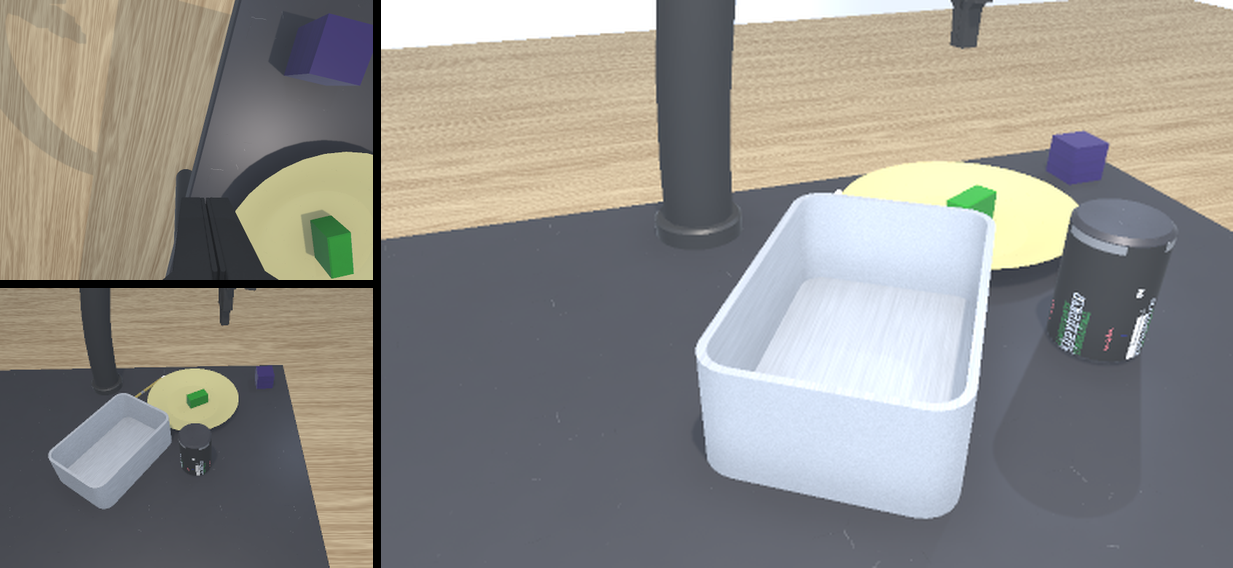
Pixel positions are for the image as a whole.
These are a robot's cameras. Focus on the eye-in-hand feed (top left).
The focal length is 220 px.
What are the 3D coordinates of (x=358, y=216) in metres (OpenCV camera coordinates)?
(0.205, 0.091, 0.267)

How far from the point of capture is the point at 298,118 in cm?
24.0

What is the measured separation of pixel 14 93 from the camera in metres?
0.92

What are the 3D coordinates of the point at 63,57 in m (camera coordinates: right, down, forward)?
(-0.491, -0.328, 0.894)

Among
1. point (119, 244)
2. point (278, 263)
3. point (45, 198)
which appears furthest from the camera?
point (119, 244)

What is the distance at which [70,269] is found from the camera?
1.14 metres

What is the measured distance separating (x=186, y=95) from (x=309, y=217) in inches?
29.51

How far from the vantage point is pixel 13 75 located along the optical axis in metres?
0.90

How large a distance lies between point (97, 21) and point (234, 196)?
0.90 meters

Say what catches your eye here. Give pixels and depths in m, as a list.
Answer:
- plate (305,200): 0.259 m
- block (331,51): 0.180 m

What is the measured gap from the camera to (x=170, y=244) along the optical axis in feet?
3.67

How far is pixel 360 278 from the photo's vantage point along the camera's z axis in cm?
28.6

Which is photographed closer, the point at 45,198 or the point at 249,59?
the point at 249,59

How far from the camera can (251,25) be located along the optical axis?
21.6 centimetres

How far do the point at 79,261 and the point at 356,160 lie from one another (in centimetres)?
128.9

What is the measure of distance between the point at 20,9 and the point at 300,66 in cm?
106.9

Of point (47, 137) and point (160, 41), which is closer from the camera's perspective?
point (160, 41)

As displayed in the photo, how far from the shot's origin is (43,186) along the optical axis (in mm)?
1023
